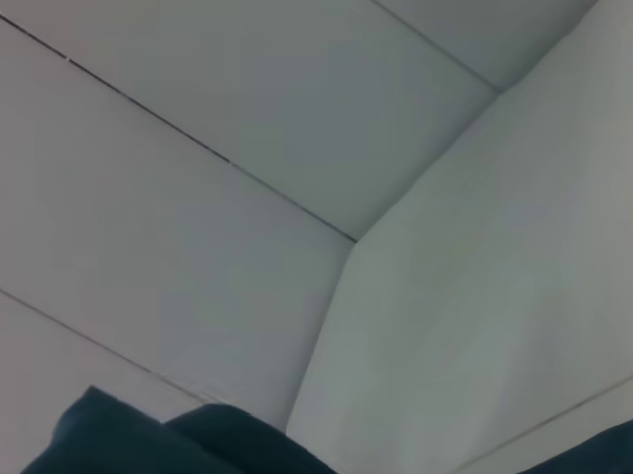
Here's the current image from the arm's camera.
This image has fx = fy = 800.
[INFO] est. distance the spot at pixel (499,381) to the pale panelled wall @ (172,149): 74 cm
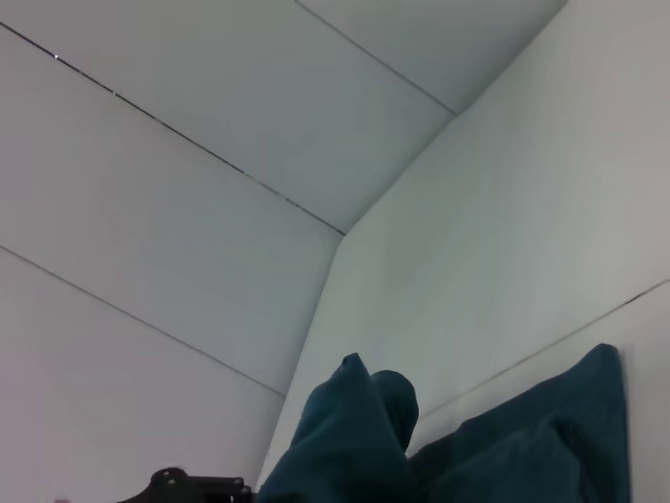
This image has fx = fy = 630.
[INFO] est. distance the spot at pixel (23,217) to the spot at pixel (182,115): 33 cm
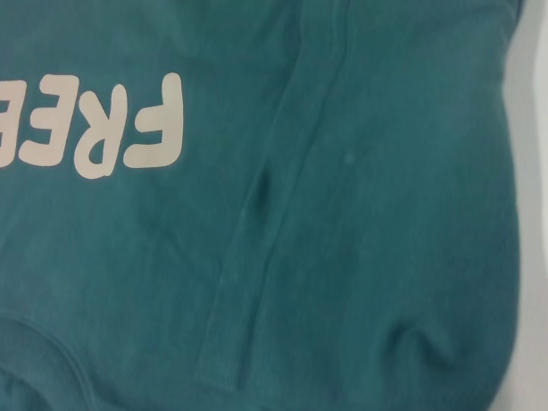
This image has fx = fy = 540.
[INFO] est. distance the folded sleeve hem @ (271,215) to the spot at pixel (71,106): 15 cm
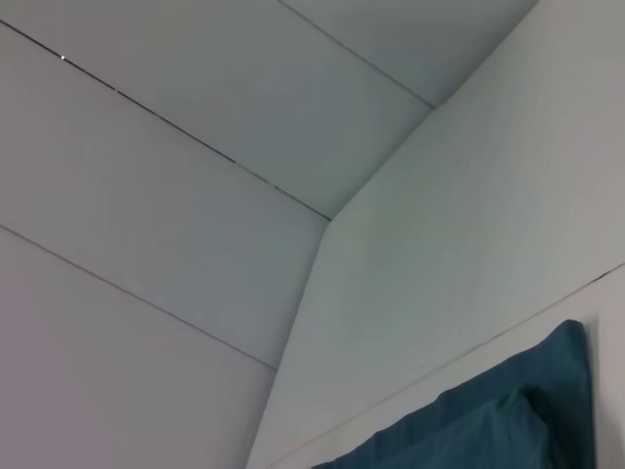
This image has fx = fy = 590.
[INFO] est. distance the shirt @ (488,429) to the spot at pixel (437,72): 73 cm
